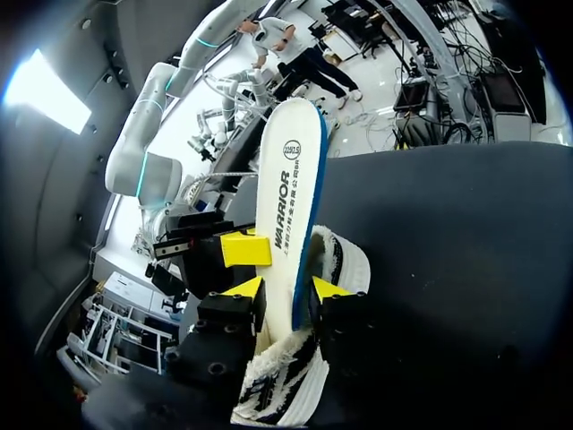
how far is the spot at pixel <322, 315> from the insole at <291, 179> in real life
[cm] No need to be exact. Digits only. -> 7
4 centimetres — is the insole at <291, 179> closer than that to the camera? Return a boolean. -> False
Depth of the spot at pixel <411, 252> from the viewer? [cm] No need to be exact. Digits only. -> 13
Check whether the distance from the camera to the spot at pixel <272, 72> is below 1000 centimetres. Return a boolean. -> True
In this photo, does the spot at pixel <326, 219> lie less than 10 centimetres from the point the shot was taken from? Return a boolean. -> False
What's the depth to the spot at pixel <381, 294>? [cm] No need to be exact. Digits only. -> 13
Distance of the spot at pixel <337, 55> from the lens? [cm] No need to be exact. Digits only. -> 285
